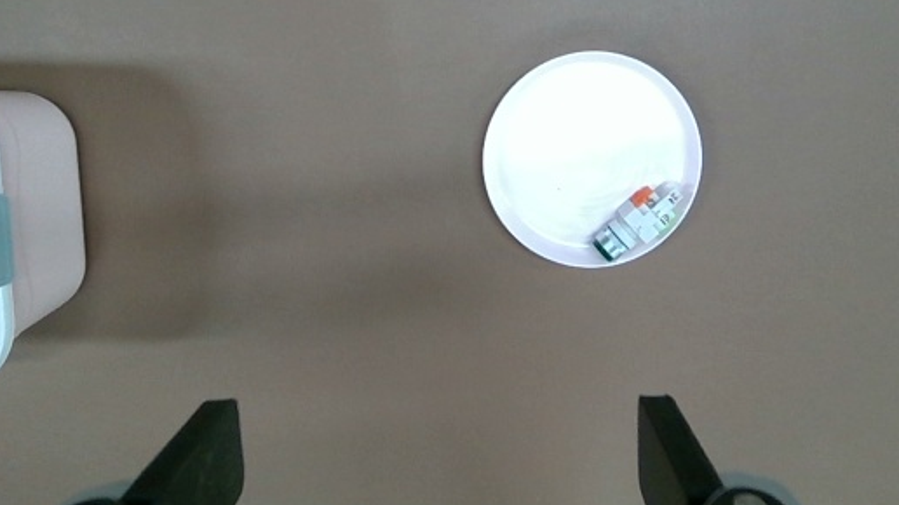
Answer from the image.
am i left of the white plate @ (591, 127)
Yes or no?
Yes
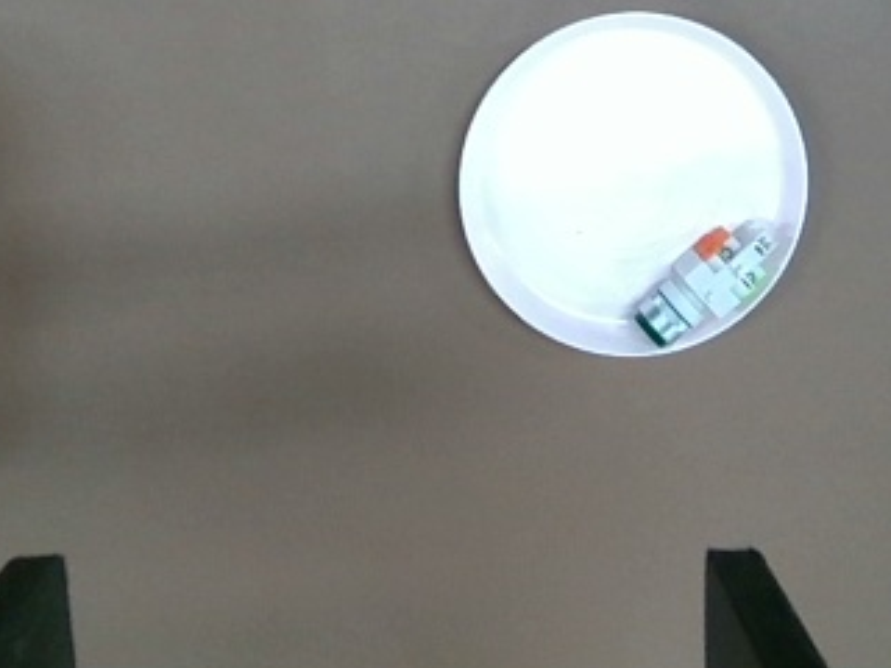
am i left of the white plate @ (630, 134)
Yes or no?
Yes
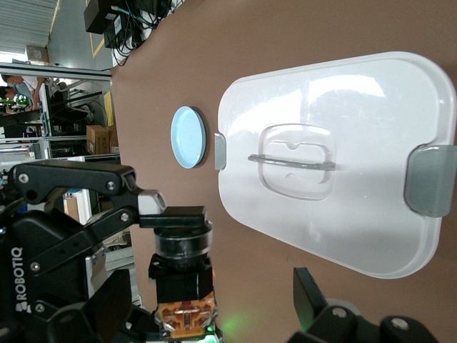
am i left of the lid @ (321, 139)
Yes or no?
Yes
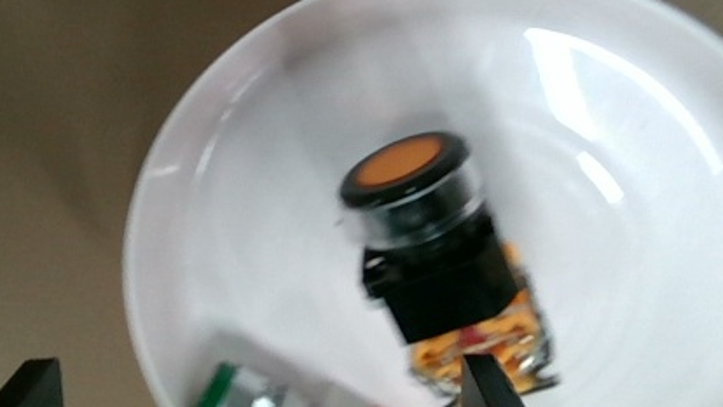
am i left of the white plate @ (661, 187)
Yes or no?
Yes
